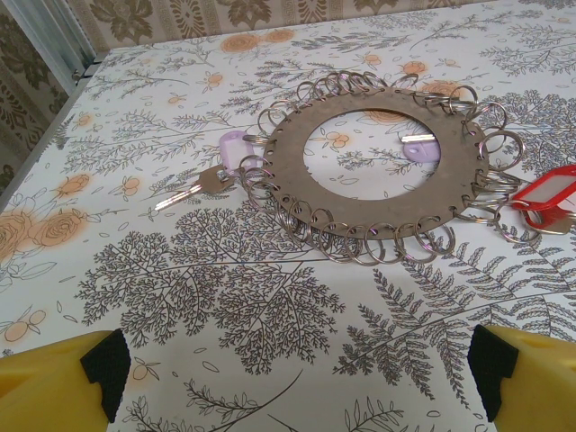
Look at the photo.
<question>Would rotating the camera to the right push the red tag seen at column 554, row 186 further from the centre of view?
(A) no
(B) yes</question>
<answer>A</answer>
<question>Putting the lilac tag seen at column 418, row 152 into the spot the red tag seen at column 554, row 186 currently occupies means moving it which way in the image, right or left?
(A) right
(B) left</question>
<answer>A</answer>
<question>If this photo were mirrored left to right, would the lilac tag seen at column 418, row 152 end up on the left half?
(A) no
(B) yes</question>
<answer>B</answer>
